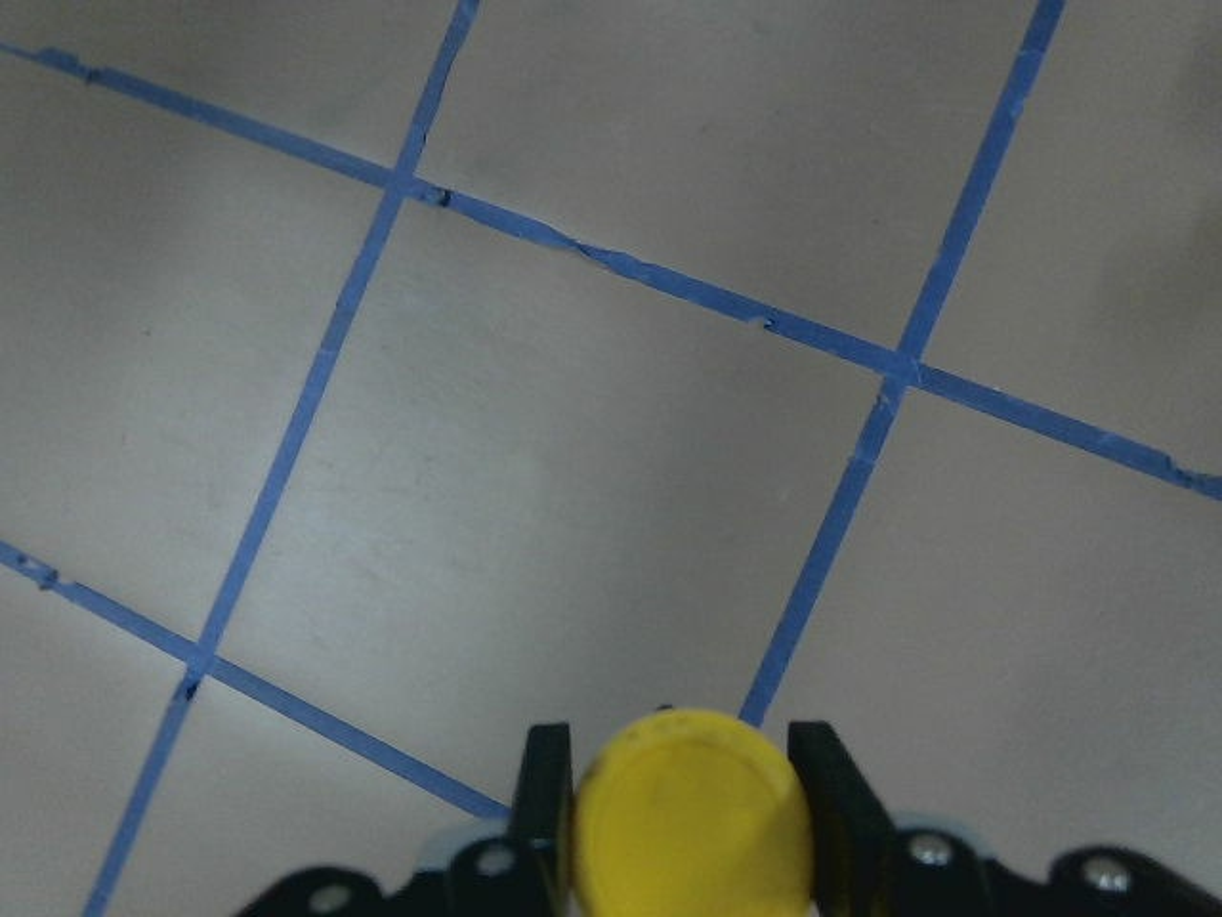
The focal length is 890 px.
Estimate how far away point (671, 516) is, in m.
0.377
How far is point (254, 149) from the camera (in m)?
0.424
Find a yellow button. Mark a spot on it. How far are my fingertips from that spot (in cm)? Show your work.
Where the fingertips would meet: pixel (680, 778), depth ≈ 16.0 cm
Yellow button: pixel (694, 816), depth ≈ 13.9 cm
Forward = object depth − fingertip depth = 13.9 − 16.0 = -2.1 cm
Right of the fingertips ≈ 0.1 cm
Down from the fingertips ≈ -0.1 cm
Straight-line distance = √(forward² + right² + down²) = √((-2.1)² + 0.1² + (-0.1)²) = 2.1 cm
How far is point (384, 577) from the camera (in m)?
0.401
